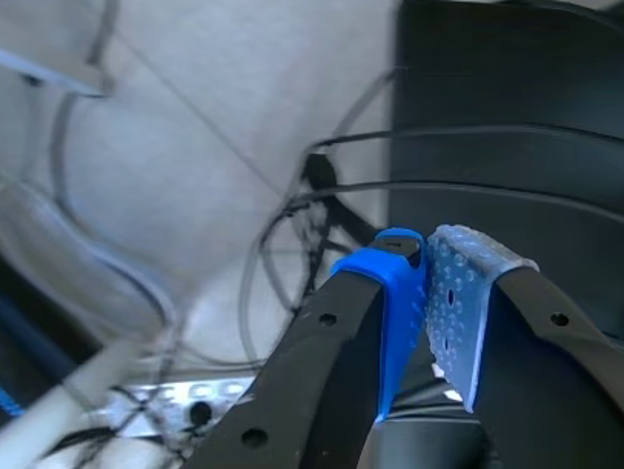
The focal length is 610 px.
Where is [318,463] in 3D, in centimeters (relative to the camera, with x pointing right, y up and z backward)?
(0.1, -2.7, -7.1)

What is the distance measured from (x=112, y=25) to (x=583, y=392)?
880 mm

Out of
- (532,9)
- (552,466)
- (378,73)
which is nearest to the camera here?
(552,466)

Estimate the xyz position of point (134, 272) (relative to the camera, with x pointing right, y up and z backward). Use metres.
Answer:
(-0.246, -0.054, -0.879)

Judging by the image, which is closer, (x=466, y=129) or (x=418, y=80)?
(x=466, y=129)

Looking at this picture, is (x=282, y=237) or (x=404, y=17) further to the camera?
(x=282, y=237)

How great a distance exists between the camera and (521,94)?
0.354 m

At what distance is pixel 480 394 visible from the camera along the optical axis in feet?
0.339

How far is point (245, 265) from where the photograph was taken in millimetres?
873

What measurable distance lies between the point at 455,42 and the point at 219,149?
548 mm

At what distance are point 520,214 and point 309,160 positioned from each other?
0.167 m

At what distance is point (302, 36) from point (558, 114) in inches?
21.47

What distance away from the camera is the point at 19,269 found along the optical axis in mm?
877

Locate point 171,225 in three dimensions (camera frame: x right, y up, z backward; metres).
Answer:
(-0.194, 0.013, -0.870)

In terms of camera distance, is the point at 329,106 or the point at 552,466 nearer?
the point at 552,466

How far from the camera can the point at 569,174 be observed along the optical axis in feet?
1.177

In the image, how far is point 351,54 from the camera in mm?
836

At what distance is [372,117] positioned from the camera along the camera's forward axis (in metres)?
0.844

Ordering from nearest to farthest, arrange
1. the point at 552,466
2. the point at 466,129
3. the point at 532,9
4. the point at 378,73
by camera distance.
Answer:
the point at 552,466 < the point at 466,129 < the point at 532,9 < the point at 378,73

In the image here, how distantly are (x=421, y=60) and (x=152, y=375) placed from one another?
67.0 cm

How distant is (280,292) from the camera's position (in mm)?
853

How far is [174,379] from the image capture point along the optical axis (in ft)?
2.859

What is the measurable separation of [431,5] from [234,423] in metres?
0.331
